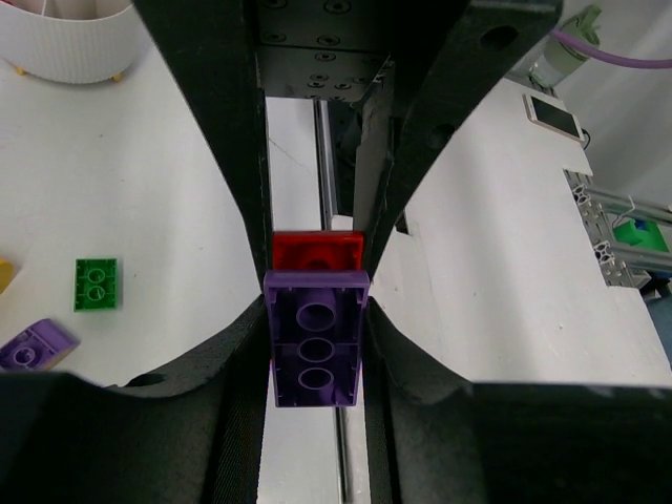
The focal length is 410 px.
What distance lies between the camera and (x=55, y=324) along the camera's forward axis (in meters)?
0.33

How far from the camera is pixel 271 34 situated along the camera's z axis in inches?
4.31

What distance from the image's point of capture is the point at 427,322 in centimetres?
50.7

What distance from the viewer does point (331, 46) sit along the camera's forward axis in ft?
0.38

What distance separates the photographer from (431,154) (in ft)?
0.39

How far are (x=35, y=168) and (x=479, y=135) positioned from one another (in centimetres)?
64.3

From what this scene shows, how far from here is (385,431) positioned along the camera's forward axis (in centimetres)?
7.2

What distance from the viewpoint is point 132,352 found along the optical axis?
0.36 meters

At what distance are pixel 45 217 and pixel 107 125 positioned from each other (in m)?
0.12

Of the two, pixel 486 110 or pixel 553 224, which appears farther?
pixel 486 110

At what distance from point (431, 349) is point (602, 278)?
15.42 inches

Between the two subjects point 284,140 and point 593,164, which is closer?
point 284,140

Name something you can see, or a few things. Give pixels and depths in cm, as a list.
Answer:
- red brick (317, 251): 14.2 cm
- green brick (96, 285): 35.1 cm
- white divided cup (66, 40): 37.7 cm
- small purple brick (37, 344): 31.6 cm

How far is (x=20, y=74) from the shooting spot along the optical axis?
1.381 feet

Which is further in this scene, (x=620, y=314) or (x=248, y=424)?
(x=620, y=314)

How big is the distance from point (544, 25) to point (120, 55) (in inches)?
18.61

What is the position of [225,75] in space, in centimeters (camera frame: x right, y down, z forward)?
(-2.4, -3.9, 9.0)

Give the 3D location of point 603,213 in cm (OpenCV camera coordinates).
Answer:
(49.6, -7.6, 75.2)
